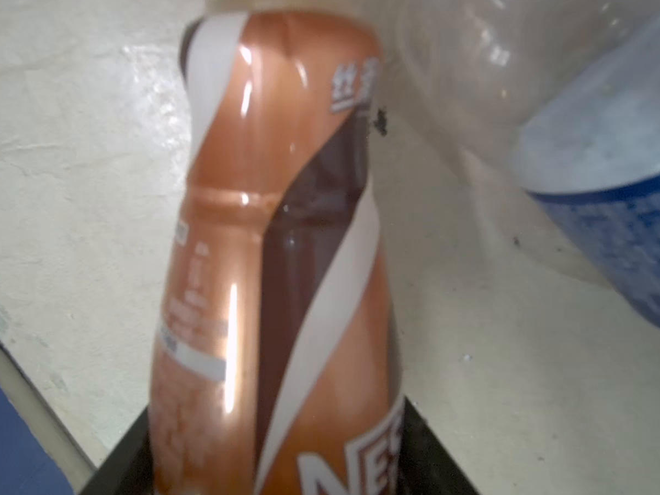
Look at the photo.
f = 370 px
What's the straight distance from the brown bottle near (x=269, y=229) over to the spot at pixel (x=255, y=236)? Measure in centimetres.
roughly 0.2 cm
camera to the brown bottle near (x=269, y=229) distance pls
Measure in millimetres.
It's roughly 57 mm from the lens.
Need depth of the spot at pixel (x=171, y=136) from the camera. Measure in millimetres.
Estimated at 112 mm.
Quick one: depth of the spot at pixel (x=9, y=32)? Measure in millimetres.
Roughly 99 mm from the viewpoint.
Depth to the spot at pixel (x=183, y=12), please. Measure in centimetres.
Depth: 9.8 cm.
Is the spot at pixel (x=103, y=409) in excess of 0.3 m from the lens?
No
